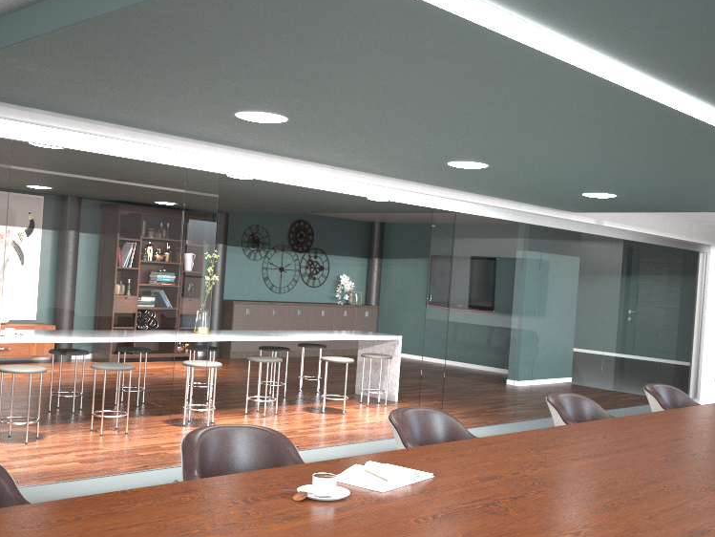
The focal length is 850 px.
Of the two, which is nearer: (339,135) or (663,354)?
(339,135)

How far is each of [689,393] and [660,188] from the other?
17.4 ft

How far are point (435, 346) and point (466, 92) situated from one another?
3.79 meters

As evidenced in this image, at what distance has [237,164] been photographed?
5.29m

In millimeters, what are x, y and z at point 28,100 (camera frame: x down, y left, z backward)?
(-795, 1564, -4084)

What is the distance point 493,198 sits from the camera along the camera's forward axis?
703 cm

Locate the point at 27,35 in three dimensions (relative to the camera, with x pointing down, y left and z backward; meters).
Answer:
(-0.79, 1.12, -2.93)

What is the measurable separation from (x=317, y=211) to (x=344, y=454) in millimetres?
4586

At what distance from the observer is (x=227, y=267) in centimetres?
1243

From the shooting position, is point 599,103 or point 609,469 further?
point 599,103

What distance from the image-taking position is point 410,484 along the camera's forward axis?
2496 millimetres

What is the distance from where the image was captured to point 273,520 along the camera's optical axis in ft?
6.75

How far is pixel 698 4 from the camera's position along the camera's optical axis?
6.75ft

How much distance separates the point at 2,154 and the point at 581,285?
5657mm

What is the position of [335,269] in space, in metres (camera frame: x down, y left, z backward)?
(0.02, 0.36, -13.93)

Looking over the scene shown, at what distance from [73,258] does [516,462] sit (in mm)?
2770

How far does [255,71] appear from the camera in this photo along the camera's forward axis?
312 centimetres

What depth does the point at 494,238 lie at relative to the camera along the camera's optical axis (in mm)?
7214

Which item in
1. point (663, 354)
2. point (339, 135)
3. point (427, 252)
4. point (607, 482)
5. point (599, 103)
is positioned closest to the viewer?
point (607, 482)

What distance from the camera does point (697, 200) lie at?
6148 mm

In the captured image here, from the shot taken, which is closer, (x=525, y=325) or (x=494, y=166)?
(x=494, y=166)

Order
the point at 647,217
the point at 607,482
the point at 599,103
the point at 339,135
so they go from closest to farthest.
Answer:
the point at 607,482, the point at 599,103, the point at 339,135, the point at 647,217

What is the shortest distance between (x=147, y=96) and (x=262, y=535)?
7.83ft
